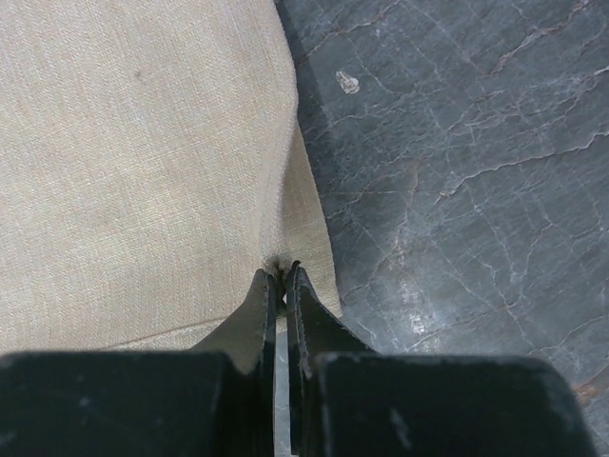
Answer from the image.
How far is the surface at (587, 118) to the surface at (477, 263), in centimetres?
They're about 6.6 cm apart.
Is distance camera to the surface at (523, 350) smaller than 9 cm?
Nope.
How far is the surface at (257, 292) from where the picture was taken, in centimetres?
Roughly 11.6 cm.
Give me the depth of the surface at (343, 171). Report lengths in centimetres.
About 16.7 cm.
